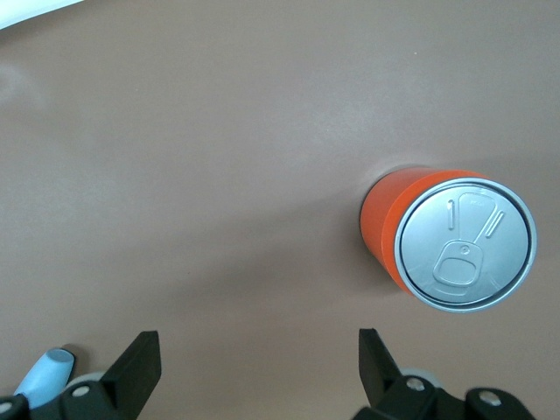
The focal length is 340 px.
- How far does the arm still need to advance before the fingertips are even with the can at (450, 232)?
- Around 24 centimeters forward.
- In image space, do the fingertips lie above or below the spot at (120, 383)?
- The fingertips appear above the spot at (120, 383) in the picture.
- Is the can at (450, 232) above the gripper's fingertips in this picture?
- Yes.
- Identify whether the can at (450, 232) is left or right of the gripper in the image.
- Right, as far as I can tell.
